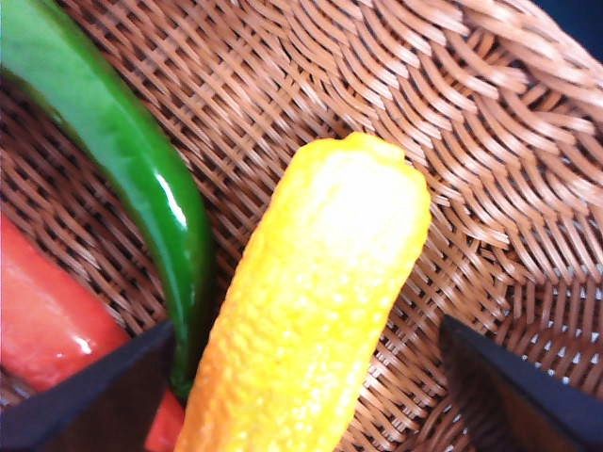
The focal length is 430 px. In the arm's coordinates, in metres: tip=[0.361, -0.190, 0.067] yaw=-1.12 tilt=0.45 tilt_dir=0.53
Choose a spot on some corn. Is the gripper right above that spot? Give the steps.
Corn: pixel (311, 311)
Where the gripper would land: (312, 329)
Gap right in the picture ≈ 0.000 m
Gap up in the picture ≈ 0.008 m
Picture right, in the arm's axes = (cos(yaw), sin(yaw)) = (cos(-1.12), sin(-1.12)) = (0.436, -0.900)
Picture up, in the arm's axes = (-sin(yaw), cos(yaw)) = (0.900, 0.436)
Move = gap right × picture right + gap up × picture up = 0.000 × (0.436, -0.900) + 0.008 × (0.900, 0.436) = (0.007, 0.003) m
Goal = tip + move = (0.361, -0.190) + (0.007, 0.003) = (0.368, -0.187) m
Distance to move = √(0.007² + 0.003²) = 0.008 m
Lined up (within 0.02 m)? 0.008 < 0.02, so yes
